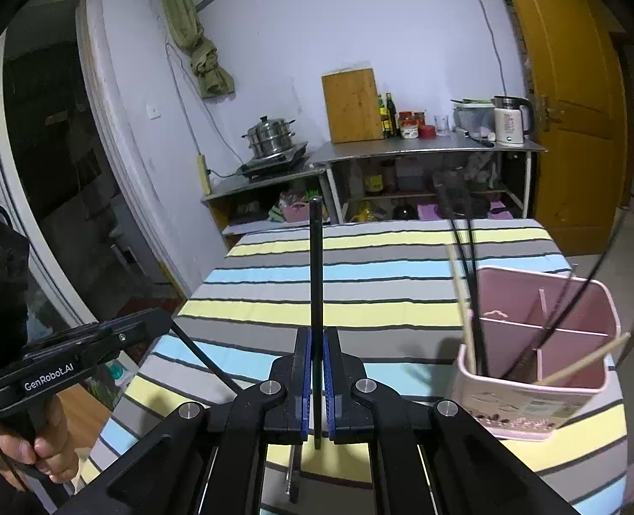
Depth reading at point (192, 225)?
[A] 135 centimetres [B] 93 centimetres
A
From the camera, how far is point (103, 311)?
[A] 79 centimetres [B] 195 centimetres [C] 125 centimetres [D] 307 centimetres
B
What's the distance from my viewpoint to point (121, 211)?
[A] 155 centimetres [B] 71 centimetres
A
